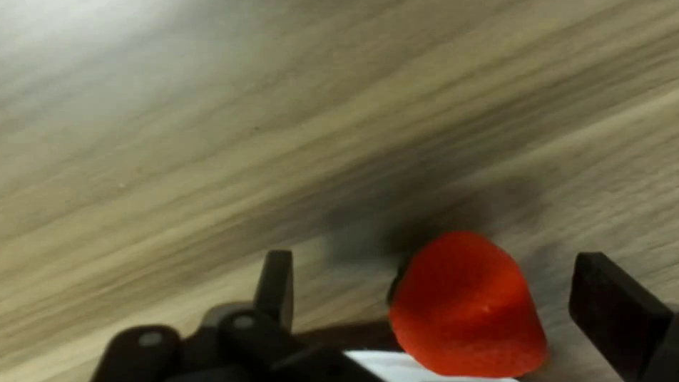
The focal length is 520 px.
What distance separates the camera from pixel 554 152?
0.167m

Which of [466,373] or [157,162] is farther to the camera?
[157,162]

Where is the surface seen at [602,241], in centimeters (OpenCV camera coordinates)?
(9.0, 1.7, 18.0)

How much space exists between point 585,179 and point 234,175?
4.53 inches

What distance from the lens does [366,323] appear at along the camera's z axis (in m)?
0.197

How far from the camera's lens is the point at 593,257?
0.150m

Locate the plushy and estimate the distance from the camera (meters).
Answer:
(469,308), 0.146 meters

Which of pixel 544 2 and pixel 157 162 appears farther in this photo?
pixel 157 162

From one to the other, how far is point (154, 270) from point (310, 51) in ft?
0.321

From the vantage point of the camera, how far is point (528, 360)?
14.6 cm

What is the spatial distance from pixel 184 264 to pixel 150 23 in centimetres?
8.4

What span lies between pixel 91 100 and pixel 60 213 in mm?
44

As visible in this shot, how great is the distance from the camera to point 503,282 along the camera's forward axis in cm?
15.0

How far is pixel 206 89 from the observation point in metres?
0.161

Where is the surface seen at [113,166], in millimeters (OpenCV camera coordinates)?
(-75, -8, 173)

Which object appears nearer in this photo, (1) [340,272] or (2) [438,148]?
(2) [438,148]

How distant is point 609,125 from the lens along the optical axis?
16.3 centimetres

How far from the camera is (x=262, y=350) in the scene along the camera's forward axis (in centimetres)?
10.4
